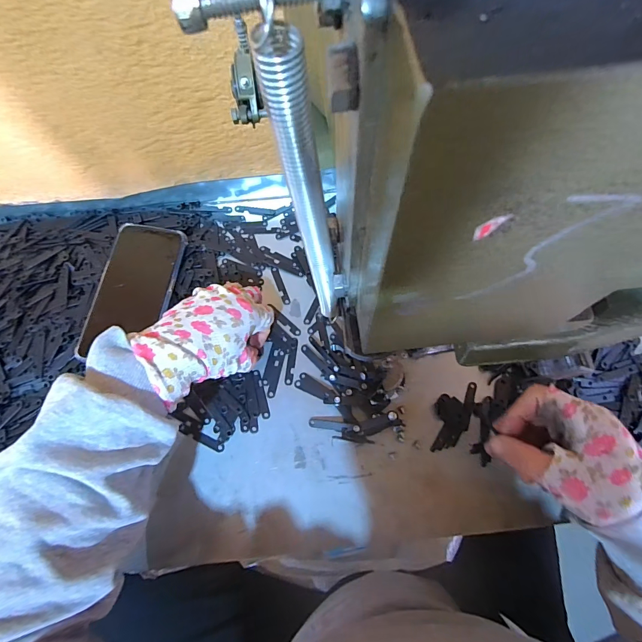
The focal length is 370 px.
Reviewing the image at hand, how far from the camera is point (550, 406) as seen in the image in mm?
272

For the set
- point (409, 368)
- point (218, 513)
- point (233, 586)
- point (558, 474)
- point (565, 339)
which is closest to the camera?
point (565, 339)

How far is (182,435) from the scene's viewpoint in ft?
1.221

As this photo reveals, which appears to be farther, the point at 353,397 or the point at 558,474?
the point at 353,397

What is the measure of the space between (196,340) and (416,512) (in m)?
0.255

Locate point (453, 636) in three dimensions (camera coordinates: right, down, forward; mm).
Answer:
(110, 262, 306)

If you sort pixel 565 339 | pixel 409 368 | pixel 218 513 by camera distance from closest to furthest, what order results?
pixel 565 339 < pixel 218 513 < pixel 409 368

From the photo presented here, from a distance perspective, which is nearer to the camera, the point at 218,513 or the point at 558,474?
the point at 558,474

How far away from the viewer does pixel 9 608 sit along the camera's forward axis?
0.664ft

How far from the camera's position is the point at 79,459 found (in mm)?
232

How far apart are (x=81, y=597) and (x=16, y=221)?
43.2 cm

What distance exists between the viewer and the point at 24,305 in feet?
1.350

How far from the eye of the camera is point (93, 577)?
227 millimetres

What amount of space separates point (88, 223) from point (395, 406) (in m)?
0.416

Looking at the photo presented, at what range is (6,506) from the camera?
0.724ft

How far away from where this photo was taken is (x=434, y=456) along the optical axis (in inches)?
14.02

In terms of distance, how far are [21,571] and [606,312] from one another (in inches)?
13.05

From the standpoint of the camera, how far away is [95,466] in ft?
0.770

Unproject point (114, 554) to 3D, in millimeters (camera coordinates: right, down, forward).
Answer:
(-138, 156, 246)

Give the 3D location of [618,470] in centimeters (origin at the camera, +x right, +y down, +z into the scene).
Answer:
(19.3, 9.7, 23.9)

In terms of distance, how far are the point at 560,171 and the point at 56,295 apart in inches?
19.12

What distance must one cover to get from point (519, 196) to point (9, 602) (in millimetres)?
305

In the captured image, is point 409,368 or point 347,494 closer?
point 347,494
